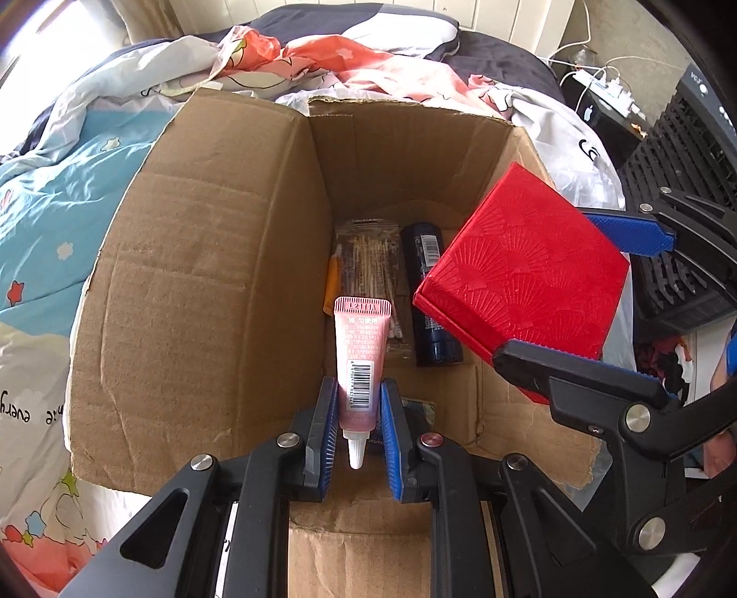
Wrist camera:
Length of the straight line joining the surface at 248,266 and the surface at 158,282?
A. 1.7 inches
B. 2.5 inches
A
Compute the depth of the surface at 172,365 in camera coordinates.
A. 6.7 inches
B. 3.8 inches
B
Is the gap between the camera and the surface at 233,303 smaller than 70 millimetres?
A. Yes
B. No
B
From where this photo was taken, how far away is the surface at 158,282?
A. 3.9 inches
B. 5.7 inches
A
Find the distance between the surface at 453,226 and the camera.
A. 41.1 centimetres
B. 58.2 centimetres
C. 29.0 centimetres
C
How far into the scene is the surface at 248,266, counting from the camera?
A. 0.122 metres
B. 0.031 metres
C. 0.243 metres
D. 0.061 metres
A
